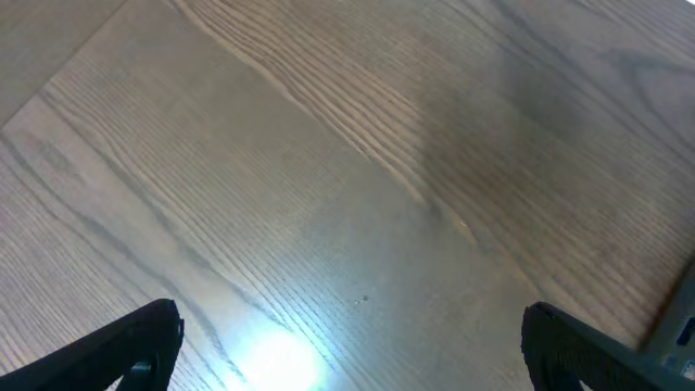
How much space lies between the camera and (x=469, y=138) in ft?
1.218

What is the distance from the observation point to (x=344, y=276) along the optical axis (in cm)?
35.6

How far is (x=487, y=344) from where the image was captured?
0.332 meters

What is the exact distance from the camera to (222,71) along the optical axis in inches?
16.26

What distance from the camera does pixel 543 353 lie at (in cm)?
8.5

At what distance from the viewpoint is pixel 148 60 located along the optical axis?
0.425 m

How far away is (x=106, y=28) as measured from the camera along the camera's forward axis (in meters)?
0.440

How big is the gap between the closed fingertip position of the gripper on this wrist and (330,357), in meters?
0.277

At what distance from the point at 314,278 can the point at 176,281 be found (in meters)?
0.148

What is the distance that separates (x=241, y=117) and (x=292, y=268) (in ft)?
0.588

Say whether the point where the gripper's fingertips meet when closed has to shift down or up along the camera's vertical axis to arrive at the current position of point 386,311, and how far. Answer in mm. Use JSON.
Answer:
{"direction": "down", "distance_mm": 79}

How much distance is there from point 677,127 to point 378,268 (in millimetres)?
335

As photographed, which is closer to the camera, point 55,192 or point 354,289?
point 354,289

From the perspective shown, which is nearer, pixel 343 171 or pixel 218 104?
pixel 343 171

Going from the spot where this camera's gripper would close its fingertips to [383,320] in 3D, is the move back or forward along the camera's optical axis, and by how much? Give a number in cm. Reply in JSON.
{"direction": "forward", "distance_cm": 24.9}

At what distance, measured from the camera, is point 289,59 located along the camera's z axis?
16.07 inches

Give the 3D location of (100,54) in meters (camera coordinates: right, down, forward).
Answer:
(-0.310, -0.175, 0.433)

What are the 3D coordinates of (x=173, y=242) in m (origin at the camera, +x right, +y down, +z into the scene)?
(-0.191, 0.050, 0.379)

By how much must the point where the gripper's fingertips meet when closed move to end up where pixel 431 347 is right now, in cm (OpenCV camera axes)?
(7.9, 11.1, 24.1)

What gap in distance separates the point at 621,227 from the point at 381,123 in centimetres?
25.9

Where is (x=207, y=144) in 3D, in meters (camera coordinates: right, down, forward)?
(-0.160, -0.058, 0.396)

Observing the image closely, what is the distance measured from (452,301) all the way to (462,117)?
19.0 centimetres

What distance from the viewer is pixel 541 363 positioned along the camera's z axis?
0.282ft

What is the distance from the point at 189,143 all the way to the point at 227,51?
0.393 ft

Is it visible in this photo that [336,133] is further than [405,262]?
Yes
